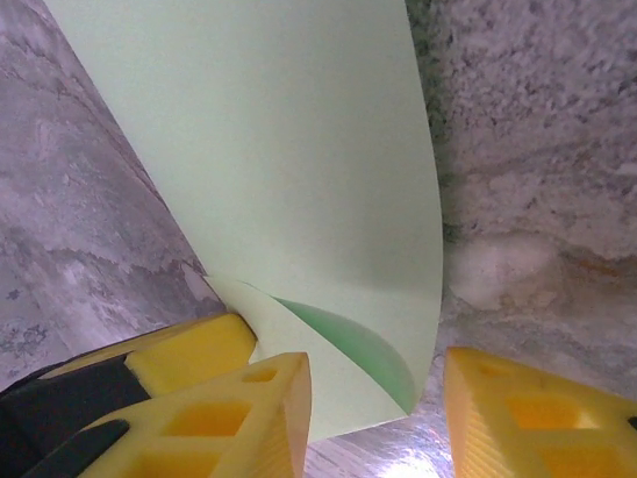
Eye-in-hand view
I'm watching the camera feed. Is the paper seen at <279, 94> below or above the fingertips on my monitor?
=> above
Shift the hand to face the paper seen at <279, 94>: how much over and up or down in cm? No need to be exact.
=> left: 2, up: 5
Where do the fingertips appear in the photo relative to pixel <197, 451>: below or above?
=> above
